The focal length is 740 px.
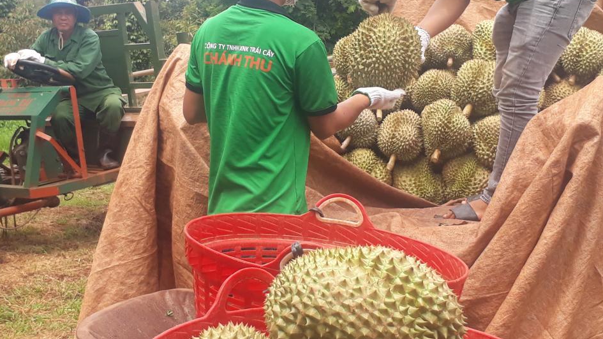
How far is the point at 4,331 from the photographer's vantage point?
4402mm

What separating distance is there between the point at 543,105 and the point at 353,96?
1.60 meters

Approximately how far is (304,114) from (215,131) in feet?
1.03

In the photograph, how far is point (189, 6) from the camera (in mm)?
21632

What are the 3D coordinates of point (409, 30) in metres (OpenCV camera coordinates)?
(0.53, -0.69, 3.70)

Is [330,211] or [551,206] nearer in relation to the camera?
[551,206]

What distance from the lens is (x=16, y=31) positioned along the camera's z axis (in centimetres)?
2107

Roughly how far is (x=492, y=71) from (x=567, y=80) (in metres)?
0.42

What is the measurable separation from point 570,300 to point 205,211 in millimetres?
1379

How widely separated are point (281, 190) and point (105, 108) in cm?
436

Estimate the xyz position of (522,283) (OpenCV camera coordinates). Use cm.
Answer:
(73, 38, 249)

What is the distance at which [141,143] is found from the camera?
312 cm

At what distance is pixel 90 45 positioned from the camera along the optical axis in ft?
20.8

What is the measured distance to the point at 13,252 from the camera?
6.27m

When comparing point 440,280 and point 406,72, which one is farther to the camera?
point 406,72

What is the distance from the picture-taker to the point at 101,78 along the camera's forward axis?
21.5 feet

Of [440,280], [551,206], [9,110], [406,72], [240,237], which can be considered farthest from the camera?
[9,110]

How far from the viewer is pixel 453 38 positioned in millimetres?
4284

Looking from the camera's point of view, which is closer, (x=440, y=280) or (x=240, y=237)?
(x=440, y=280)

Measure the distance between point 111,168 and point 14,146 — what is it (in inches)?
36.0

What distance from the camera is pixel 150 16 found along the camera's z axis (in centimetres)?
702

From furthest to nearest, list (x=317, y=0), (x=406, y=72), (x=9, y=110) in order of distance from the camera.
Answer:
(x=317, y=0) > (x=9, y=110) > (x=406, y=72)

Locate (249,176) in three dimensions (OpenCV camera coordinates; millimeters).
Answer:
(-178, 24, 2501)
